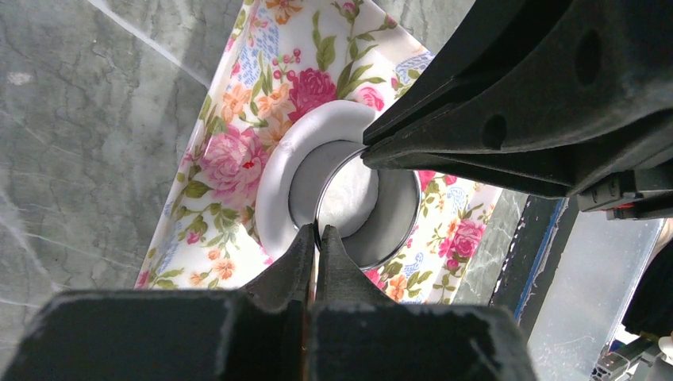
Compared with the jaws, is the flattened white dough seen at x=274, y=182 on the left or the right?
[A] right [B] left
[B] left
how much further forward from the jaw tips to the flattened white dough seen at x=274, y=182
14 mm
